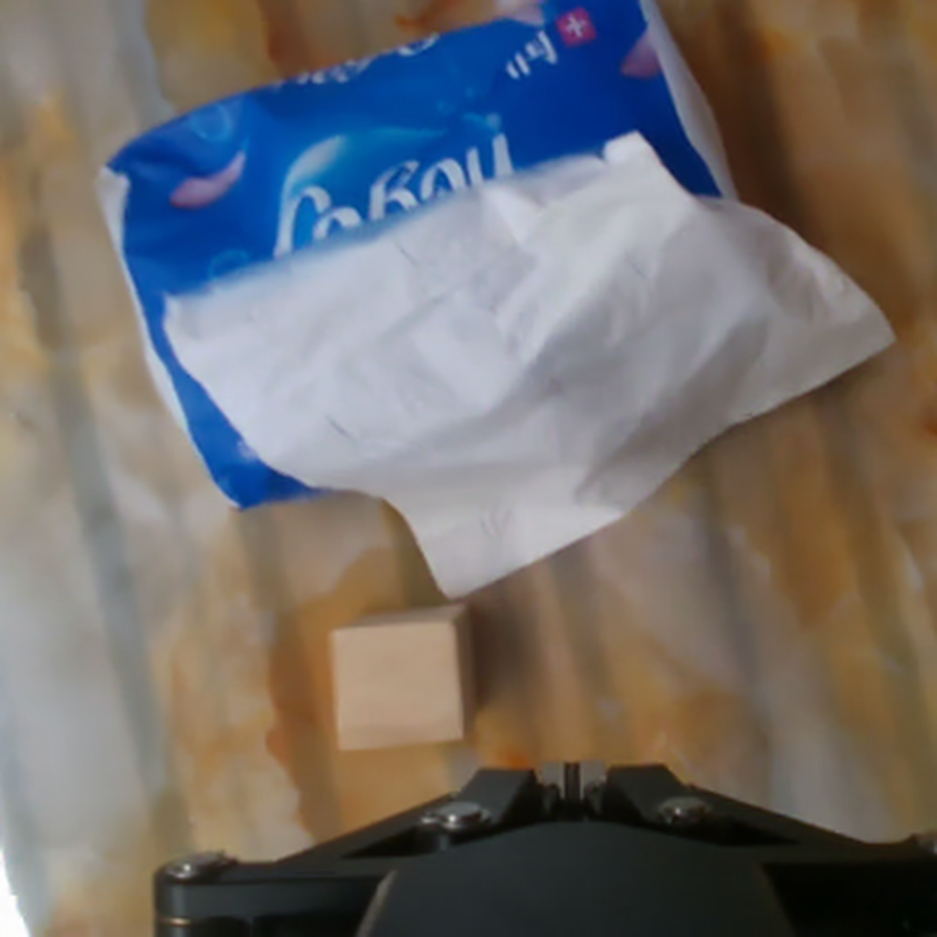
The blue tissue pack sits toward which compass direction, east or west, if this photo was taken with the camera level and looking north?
West

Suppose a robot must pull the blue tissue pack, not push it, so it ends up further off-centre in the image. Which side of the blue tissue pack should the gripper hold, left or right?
Left

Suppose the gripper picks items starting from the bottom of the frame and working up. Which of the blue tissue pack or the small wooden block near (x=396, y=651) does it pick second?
The blue tissue pack

